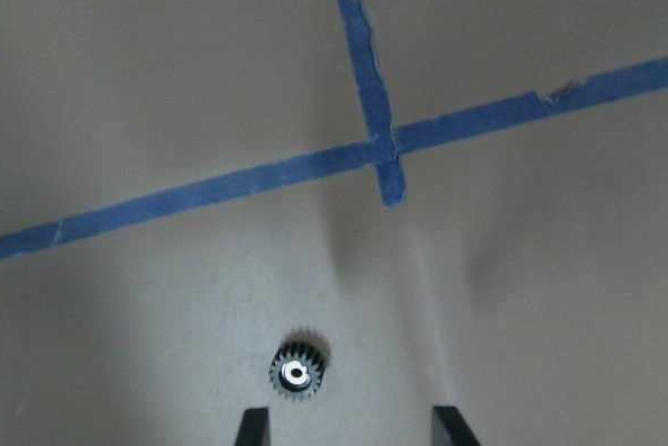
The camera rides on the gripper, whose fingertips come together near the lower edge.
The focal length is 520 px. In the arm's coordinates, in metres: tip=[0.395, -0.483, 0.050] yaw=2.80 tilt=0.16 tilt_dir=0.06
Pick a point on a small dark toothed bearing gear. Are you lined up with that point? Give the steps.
Small dark toothed bearing gear: pixel (298, 365)
Spot straight below the gripper: (359, 364)
Error right in the picture ≈ -0.025 m
Error up in the picture ≈ -0.001 m
Picture right, in the arm's axes = (cos(yaw), sin(yaw)) = (cos(2.80), sin(2.80)) = (-0.942, 0.335)
Picture up, in the arm's axes = (-sin(yaw), cos(yaw)) = (-0.335, -0.942)
Move = error right * picture right + error up * picture up = -0.025 * (-0.942, 0.335) + (-0.001) * (-0.335, -0.942) = (0.024, -0.007) m
New position = tip + move = (0.395, -0.483) + (0.024, -0.007) = (0.419, -0.490) m
Length of the move = sqrt(0.024^2 + (-0.007)^2) = 0.025 m
Lined up (within 0.02 m)? 0.025 >= 0.02, so no
